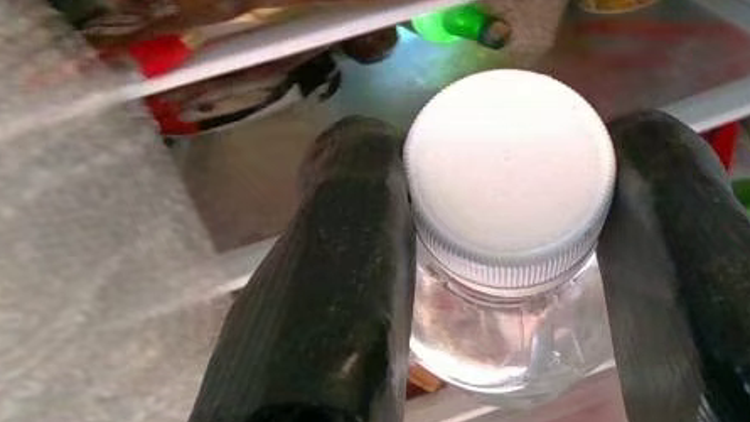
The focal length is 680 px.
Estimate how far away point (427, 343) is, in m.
0.110
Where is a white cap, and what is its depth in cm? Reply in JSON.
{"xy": [508, 151], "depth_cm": 9.1}
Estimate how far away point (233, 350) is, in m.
0.061
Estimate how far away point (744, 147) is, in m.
0.593
